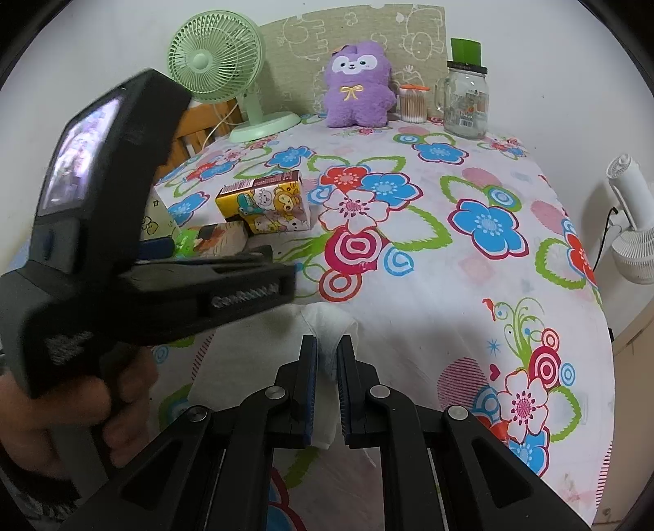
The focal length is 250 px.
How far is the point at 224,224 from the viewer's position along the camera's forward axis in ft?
0.659

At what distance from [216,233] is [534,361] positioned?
252mm

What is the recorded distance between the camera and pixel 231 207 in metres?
0.196

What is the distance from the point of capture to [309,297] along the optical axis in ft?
0.562

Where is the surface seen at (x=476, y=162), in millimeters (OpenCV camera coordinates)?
(209, -161, 273)

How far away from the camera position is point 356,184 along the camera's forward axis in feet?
0.855

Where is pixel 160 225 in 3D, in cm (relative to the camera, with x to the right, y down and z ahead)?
(-15.3, -5.1, 19.4)

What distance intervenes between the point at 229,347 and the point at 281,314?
4.1 cm

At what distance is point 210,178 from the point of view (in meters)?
0.356

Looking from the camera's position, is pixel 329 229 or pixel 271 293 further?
pixel 329 229

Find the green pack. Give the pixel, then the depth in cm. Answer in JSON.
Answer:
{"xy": [213, 239], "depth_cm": 18.9}

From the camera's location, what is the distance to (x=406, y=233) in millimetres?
197

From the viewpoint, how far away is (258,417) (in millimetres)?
66

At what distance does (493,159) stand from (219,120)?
70.6cm

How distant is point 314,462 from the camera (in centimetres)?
10.2

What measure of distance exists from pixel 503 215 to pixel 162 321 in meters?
0.273

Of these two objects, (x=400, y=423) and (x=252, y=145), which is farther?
(x=252, y=145)

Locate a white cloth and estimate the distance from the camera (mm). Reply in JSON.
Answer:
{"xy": [327, 323], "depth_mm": 129}

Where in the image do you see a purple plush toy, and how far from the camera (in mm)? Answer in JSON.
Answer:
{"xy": [358, 88], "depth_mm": 357}

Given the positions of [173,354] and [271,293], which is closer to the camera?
[271,293]

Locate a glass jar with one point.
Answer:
(466,102)

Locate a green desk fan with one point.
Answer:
(229, 70)

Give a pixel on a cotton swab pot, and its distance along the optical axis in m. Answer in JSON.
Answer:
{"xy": [414, 104], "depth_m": 0.380}
